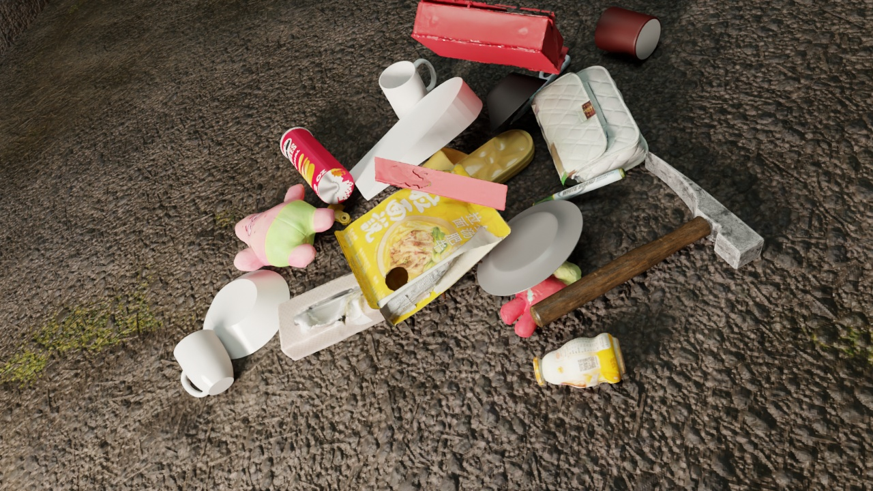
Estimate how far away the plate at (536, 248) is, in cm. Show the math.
Opposite edges: (485, 291), (574, 203)
Physical size across the line of sight ≈ 17.9 cm
Size in the image = √((574 − 485)² + (291 − 203)²) = 125 px
Focal length ≈ 630 px
Distance = focal length × physical size / size in the image = 630 × 17.9 / 125 = 90.2 cm
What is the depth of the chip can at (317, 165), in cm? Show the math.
Opposite edges: (284, 133), (348, 198)
Physical size across the line of sight ≈ 17.0 cm
Size in the image = √((348 − 284)² + (198 − 133)²) = 91 px
Distance = focal length × physical size / size in the image = 630 × 17.0 / 91 = 117.7 cm
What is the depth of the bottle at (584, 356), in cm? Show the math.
Opposite edges: (534, 372), (621, 355)
Physical size across the line of sight ≈ 11.1 cm
Size in the image = √((621 − 534)² + (372 − 355)²) = 89 px
Distance = focal length × physical size / size in the image = 630 × 11.1 / 89 = 78.6 cm
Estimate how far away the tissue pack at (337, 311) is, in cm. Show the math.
Opposite edges: (282, 351), (376, 309)
Physical size across the line of sight ≈ 16.1 cm
Size in the image = √((376 − 282)² + (351 − 309)²) = 103 px
Distance = focal length × physical size / size in the image = 630 × 16.1 / 103 = 98.5 cm
